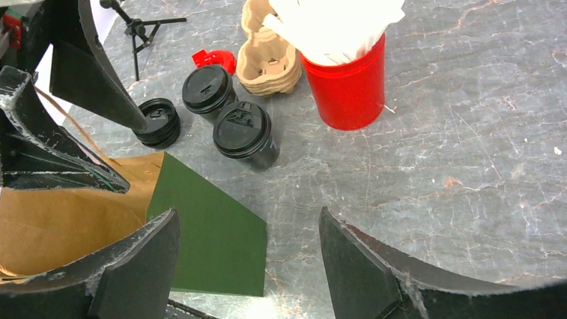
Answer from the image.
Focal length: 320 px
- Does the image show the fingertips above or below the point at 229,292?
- above
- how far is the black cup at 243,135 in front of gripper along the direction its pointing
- 25.8 centimeters
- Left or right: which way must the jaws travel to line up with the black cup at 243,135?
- left
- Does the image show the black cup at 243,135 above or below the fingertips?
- above
